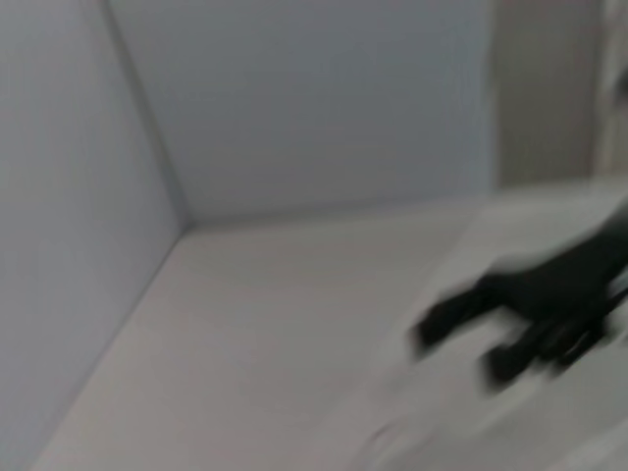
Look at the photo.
depth at point (x=57, y=320) (centimeters) = 53.7
point (x=392, y=413) vs point (x=97, y=304) farther = point (x=97, y=304)
spatial distance point (x=392, y=413) to point (x=57, y=320) (centimeters) = 30.3
depth reading for point (x=101, y=130) (centimeters) = 60.8
point (x=216, y=176) depth (centimeters) = 71.6
depth at point (x=239, y=454) (centimeters) = 47.6
point (x=101, y=130)–point (x=239, y=454) distance (centimeters) = 34.7
point (x=336, y=400) depth from viewpoint (centimeters) = 50.2
